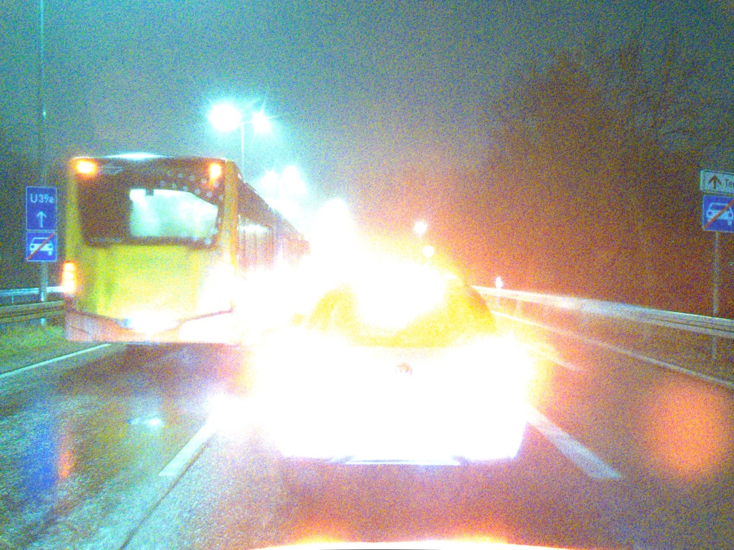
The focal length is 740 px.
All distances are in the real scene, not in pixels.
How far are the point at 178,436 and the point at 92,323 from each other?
1972 mm

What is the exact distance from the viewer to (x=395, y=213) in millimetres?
4875

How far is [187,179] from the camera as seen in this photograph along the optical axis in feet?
35.4

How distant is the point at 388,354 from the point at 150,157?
721cm

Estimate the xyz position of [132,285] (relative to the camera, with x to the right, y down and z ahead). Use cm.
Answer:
(-338, 15, 1072)

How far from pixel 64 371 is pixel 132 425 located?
1274 millimetres

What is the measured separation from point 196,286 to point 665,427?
653 centimetres

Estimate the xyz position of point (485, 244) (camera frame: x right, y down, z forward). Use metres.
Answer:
(9.51, -2.32, 59.44)

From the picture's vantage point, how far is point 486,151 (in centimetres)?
5350

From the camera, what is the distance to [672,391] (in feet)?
31.6

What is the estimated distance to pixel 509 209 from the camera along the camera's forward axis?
45529mm

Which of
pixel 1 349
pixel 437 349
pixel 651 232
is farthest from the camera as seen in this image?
pixel 651 232

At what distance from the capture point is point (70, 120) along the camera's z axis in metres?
16.0

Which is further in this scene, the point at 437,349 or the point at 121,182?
the point at 121,182

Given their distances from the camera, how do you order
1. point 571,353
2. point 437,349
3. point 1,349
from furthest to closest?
point 571,353 → point 1,349 → point 437,349

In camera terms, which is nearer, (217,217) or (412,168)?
(412,168)

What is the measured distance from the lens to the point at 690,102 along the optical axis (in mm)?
25817

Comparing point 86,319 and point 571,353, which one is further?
point 571,353

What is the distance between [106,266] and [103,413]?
78.9 inches

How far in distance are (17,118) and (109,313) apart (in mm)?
6871

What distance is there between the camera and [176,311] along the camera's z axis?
35.3 feet

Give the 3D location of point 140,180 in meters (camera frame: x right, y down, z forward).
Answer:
(-3.26, -1.30, 10.69)

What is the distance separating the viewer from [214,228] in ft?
35.3
